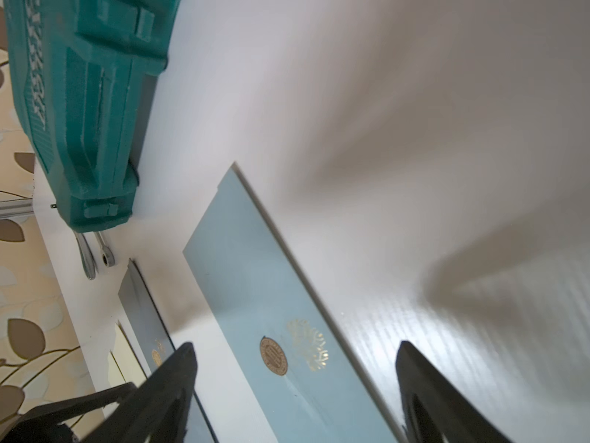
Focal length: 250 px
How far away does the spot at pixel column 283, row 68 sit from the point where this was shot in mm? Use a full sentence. Looking through the camera, the spot at pixel column 283, row 68 is about 130 mm away.
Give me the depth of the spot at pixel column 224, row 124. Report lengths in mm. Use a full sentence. The distance between the lens and the spot at pixel column 224, row 124 is 164 mm.
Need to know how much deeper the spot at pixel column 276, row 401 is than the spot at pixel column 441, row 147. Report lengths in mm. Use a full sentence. Measured from the camera, the spot at pixel column 276, row 401 sits behind the spot at pixel column 441, row 147 by 93 mm.
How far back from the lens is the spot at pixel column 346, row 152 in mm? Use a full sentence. The spot at pixel column 346, row 152 appears at a camera distance of 119 mm.
